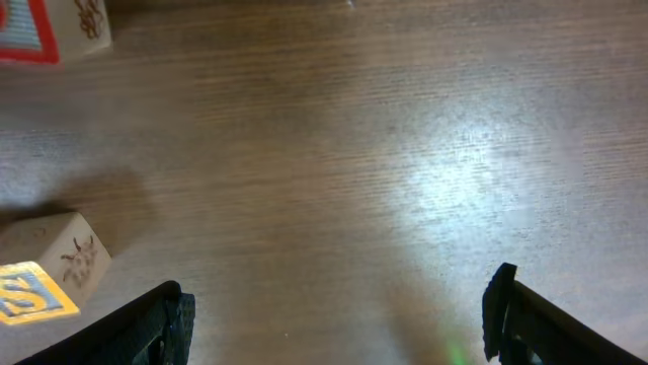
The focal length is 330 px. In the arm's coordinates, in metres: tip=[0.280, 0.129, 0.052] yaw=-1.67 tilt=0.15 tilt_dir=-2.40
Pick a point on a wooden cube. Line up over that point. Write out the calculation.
Wooden cube: pixel (55, 258)
Where the gripper would land: (305, 184)
Offset right in the picture ≈ -0.099 m
Offset up in the picture ≈ -0.012 m
Picture right, in the arm's axes = (cos(yaw), sin(yaw)) = (cos(-1.67), sin(-1.67)) = (-0.099, -0.995)
Picture up, in the arm's axes = (-sin(yaw), cos(yaw)) = (0.995, -0.099)
Move = offset right * picture right + offset up * picture up = -0.099 * (-0.099, -0.995) + (-0.012) * (0.995, -0.099) = (-0.002, 0.100) m
New position = tip + move = (0.280, 0.129) + (-0.002, 0.100) = (0.278, 0.229) m
Distance to move = sqrt((-0.002)^2 + 0.100^2) = 0.100 m
Lined up already (within 0.02 m)? 0.100 >= 0.02, so no
